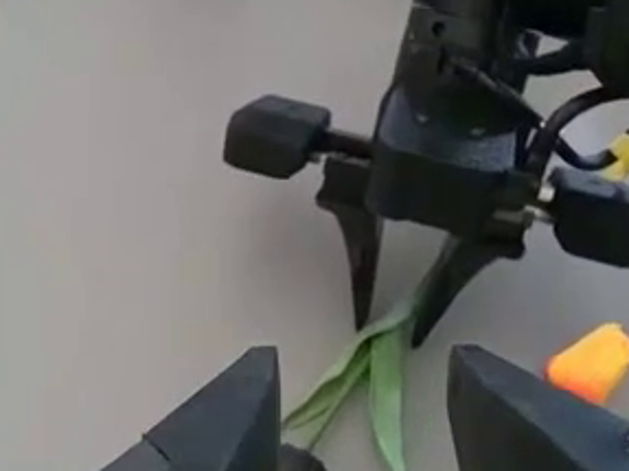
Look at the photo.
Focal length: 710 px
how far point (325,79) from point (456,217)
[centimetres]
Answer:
Around 24.6 centimetres, point to point.
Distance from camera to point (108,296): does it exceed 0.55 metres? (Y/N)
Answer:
N
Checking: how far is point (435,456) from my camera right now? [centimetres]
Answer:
32.7 centimetres from the camera.
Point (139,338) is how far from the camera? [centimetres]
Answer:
I'd estimate 34.2 centimetres.
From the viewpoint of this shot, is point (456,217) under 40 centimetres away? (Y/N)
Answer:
Y
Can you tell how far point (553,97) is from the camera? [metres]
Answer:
0.503 metres or so.
